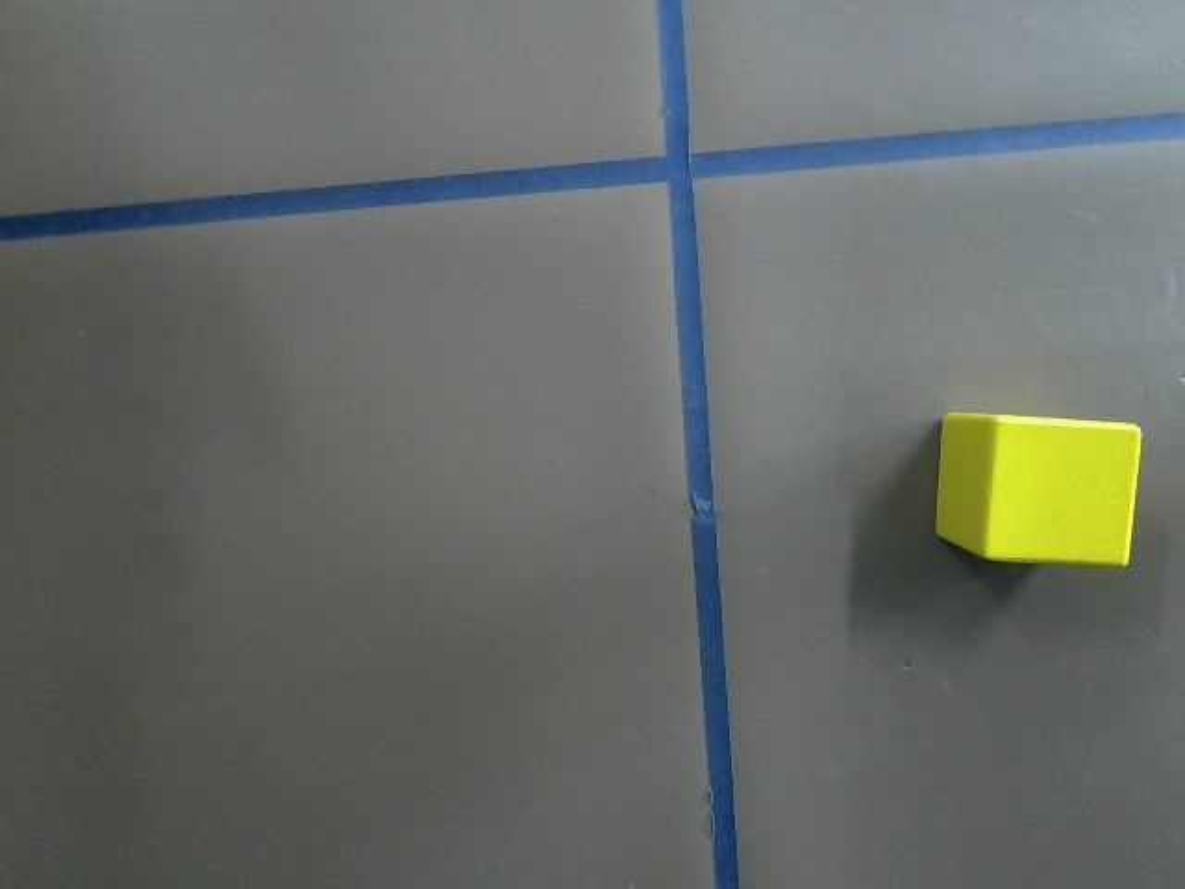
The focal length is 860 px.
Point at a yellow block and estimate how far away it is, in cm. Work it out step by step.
Position in the image: (1034, 489)
Opposite edges: (1033, 562), (1042, 418)
Size in pixels = sqrt((1042 - 1033)^2 + (562 - 418)^2) = 144 px
True size: about 4.9 cm
Depth = focal length * true size / size in pixels = 860 * 4.9 / 144 = 29.3 cm
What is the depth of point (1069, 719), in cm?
34.2
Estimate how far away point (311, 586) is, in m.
0.35
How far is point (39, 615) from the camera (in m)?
0.36
